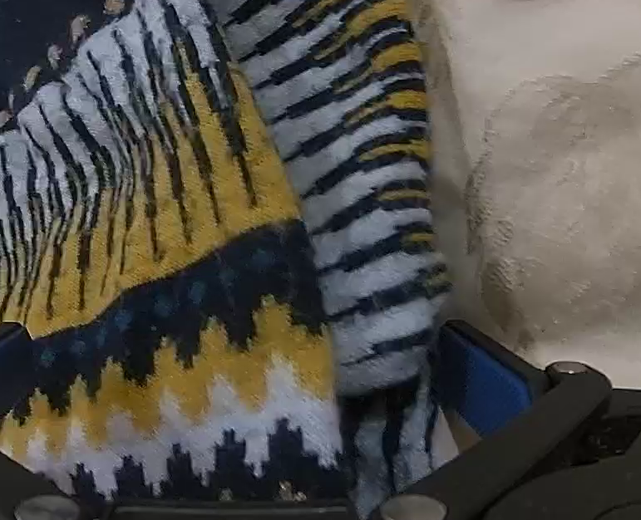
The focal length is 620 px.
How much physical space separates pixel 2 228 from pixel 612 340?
0.202 m

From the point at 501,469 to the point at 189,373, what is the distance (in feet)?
0.305

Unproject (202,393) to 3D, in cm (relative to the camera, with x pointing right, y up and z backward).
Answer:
(-2.7, -3.2, -14.3)

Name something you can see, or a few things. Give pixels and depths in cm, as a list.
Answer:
- sweater [142, 174]: 16.8 cm

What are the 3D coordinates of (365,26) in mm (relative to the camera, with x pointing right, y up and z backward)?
(12, 58, -148)

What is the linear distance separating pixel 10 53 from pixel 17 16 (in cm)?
1.6

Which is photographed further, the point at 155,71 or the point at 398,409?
the point at 155,71

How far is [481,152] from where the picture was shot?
0.136m

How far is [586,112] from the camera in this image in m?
0.124

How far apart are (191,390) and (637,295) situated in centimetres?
10.3

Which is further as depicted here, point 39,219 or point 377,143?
point 39,219

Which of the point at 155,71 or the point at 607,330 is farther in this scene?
the point at 155,71

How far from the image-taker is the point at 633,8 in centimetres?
11.9

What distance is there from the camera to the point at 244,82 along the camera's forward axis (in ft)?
0.497

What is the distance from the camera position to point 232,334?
142 millimetres

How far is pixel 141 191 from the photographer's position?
0.547 feet

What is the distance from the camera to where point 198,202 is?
0.501 ft

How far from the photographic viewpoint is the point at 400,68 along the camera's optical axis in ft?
0.467
